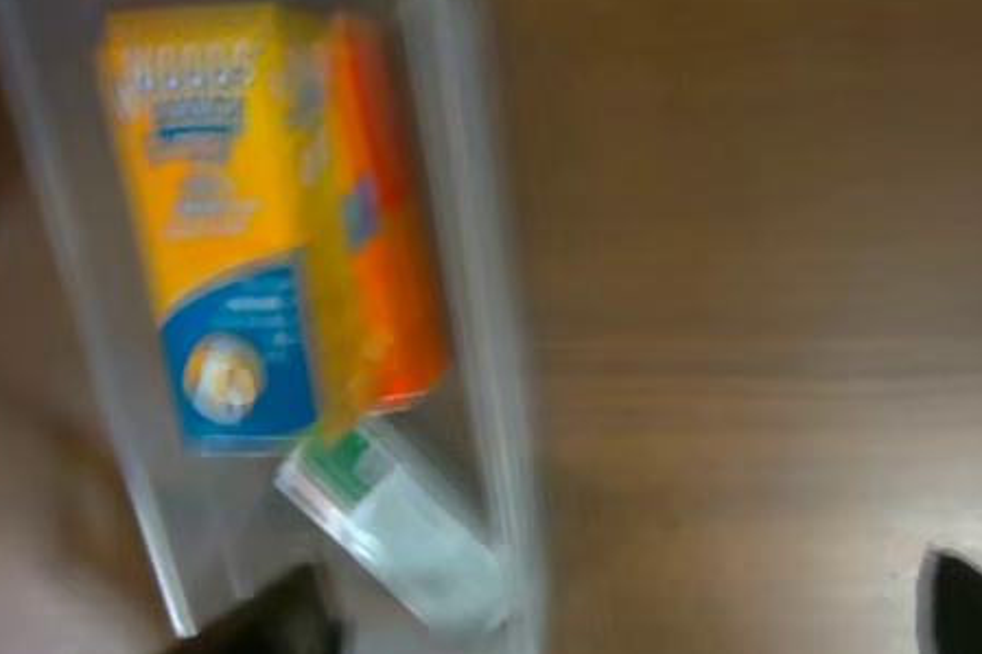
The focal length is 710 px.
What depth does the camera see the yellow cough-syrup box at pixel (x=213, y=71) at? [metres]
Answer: The depth is 0.22 m.
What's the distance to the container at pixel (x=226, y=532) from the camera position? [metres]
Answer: Roughly 0.36 m.
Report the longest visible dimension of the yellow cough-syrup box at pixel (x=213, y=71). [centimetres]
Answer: It measures roughly 14 cm.
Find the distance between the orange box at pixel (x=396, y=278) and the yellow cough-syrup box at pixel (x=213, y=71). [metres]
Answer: Just about 0.10 m.
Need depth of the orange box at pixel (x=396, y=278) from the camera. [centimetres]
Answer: It's 29 cm away.
